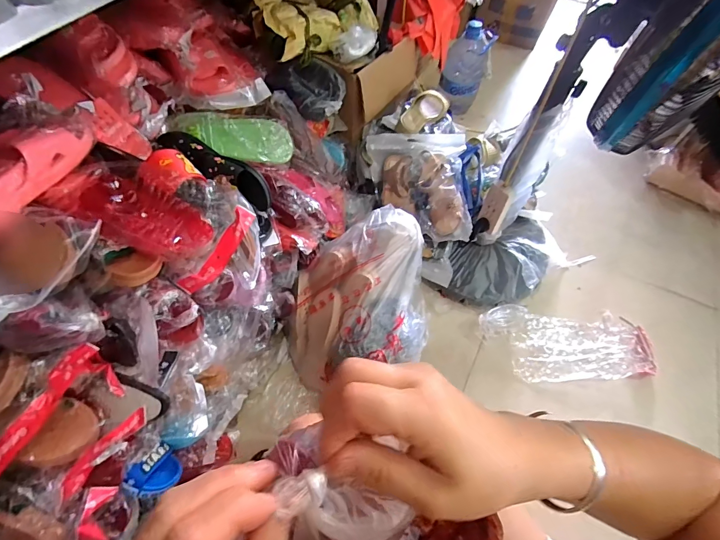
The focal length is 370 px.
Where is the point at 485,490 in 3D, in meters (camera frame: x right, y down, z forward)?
(0.062, 0.110, 0.182)

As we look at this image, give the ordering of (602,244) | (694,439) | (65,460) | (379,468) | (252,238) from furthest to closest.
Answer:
(602,244)
(694,439)
(252,238)
(65,460)
(379,468)

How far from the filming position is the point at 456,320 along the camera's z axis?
1.03 metres

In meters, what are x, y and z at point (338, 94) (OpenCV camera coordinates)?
(-0.055, -0.447, 0.932)

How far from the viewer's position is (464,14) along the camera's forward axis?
1.78 meters

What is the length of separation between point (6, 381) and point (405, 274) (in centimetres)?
70.9

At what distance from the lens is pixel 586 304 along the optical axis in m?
1.07

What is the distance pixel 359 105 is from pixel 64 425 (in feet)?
3.00

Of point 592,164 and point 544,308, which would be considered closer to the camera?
point 544,308

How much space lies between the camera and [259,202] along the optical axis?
748 millimetres

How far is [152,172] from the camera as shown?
0.57 meters

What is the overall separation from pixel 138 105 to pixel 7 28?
43.5cm

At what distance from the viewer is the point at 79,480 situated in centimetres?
48.8

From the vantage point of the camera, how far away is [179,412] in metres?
0.64

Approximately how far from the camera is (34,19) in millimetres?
355

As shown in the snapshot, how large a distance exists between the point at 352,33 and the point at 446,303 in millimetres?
741

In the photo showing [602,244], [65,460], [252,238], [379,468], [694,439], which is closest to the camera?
[379,468]

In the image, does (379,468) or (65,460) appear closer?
(379,468)

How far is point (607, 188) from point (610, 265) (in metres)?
0.28

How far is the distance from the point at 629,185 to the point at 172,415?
1.52m

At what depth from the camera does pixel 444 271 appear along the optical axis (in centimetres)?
103.6

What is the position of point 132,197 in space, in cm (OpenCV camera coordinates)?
(-34.3, -10.9, 55.1)

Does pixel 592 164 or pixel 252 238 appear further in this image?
pixel 592 164
